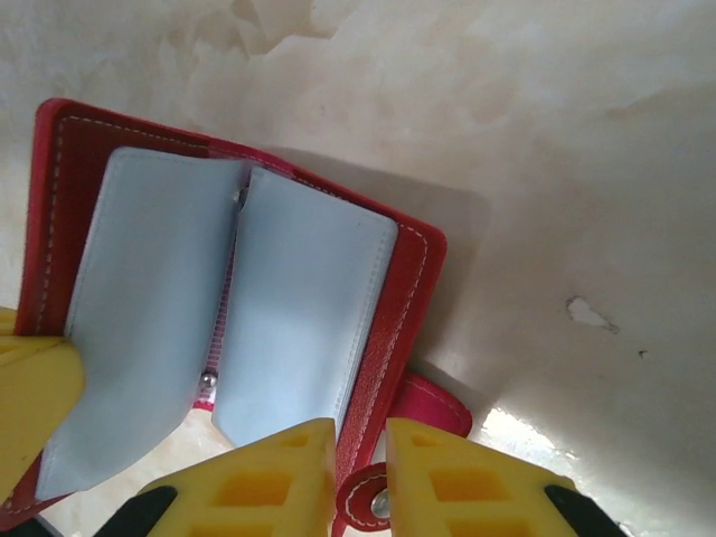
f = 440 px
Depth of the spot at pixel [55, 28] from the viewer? 0.215 meters
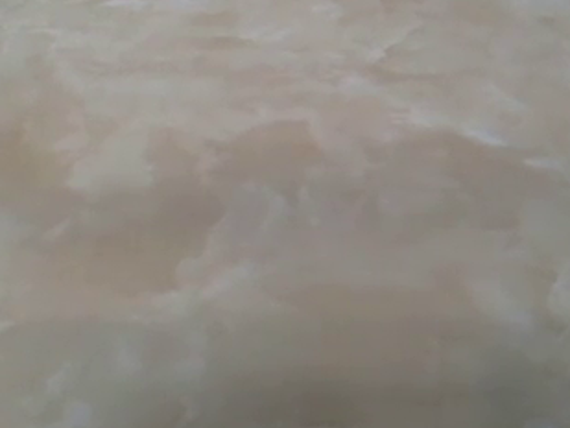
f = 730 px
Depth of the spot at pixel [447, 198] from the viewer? 0.225 meters
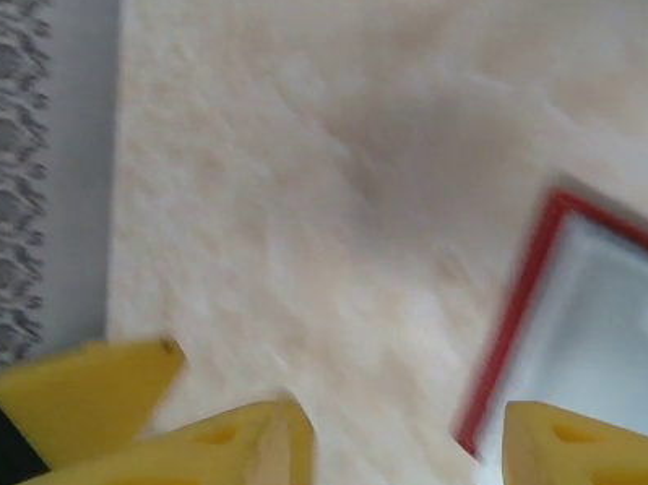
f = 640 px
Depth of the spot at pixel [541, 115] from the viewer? 0.204 meters
